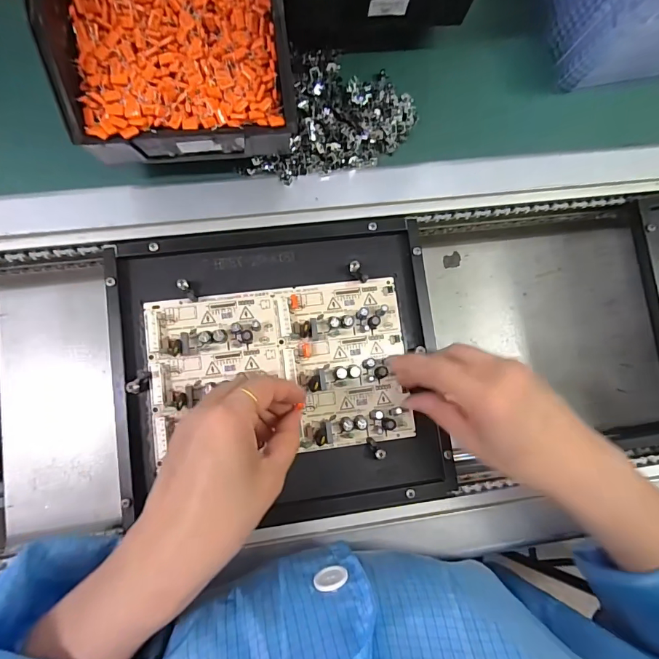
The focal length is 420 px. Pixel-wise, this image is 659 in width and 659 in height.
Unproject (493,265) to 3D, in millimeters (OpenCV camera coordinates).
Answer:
(191, -74, 484)

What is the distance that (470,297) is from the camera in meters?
0.478

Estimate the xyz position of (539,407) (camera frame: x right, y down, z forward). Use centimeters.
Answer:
(13.1, 4.9, 25.9)

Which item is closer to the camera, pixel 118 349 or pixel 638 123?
pixel 118 349

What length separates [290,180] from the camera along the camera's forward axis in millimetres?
355

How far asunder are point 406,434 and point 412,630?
15.4cm

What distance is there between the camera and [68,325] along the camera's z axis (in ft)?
1.476

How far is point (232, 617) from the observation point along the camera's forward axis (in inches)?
9.05

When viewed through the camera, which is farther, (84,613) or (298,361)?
(298,361)

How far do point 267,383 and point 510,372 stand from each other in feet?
0.506

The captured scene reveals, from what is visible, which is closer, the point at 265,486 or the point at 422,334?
the point at 265,486

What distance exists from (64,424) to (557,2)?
0.617 meters

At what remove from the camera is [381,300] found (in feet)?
1.179

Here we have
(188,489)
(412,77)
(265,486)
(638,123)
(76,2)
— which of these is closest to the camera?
(188,489)

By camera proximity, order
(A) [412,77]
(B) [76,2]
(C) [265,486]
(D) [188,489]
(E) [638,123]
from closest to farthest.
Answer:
1. (D) [188,489]
2. (C) [265,486]
3. (B) [76,2]
4. (A) [412,77]
5. (E) [638,123]

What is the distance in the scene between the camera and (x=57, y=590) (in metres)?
0.265

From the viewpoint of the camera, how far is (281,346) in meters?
0.349

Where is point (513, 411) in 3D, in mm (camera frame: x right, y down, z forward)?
(114, 50, 256)

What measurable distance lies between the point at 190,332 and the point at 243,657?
22.3 centimetres

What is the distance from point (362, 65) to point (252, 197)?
0.514ft

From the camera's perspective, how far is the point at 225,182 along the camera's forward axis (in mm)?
359

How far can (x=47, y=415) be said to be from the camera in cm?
42.9

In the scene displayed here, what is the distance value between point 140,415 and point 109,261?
0.126 metres
